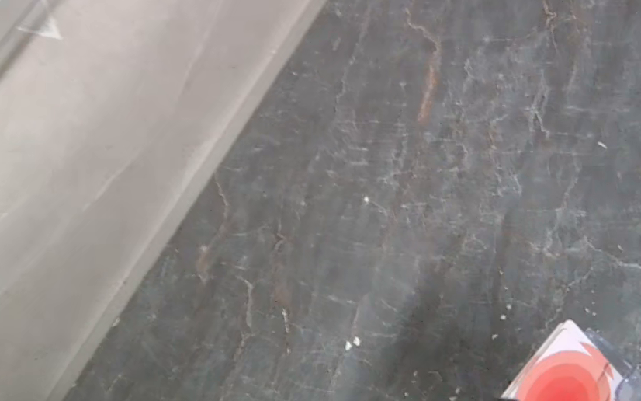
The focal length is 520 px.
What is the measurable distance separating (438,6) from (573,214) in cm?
22.0

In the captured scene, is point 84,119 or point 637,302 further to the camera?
point 84,119

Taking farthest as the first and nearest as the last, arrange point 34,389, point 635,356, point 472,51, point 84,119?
1. point 34,389
2. point 472,51
3. point 84,119
4. point 635,356

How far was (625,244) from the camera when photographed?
366 mm

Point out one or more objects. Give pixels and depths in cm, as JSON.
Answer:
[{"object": "card", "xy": [565, 399], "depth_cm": 26.5}]

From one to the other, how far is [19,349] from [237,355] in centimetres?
20.9

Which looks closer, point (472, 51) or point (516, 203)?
point (516, 203)

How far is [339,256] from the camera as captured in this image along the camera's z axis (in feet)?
1.435

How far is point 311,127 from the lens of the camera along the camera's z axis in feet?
1.630

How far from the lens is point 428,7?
49.7cm

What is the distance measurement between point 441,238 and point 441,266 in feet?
0.067

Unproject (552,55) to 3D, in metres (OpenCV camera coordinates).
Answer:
(0.184, -0.112, 0.433)

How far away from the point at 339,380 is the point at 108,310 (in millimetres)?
250

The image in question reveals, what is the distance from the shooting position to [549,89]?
1.386ft

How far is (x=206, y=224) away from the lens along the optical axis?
1.641 feet

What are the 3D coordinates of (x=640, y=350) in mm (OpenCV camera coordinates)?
(188, 80, 343)

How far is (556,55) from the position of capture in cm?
43.1

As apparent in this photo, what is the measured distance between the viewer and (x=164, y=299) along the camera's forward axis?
485 mm
